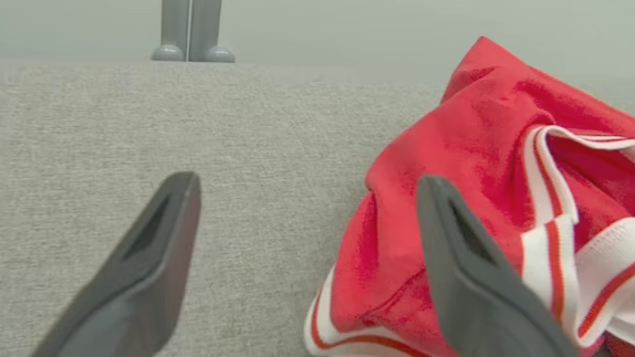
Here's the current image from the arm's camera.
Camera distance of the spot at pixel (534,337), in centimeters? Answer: It's roughly 7.3 cm from the lens.
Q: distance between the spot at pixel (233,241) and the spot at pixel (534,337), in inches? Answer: Straight line: 7.1 in.
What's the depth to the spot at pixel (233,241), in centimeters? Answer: I'd say 24.1 cm.
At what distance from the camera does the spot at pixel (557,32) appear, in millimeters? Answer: It's 852 mm away.
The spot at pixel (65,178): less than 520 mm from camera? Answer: yes
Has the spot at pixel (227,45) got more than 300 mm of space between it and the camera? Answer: yes
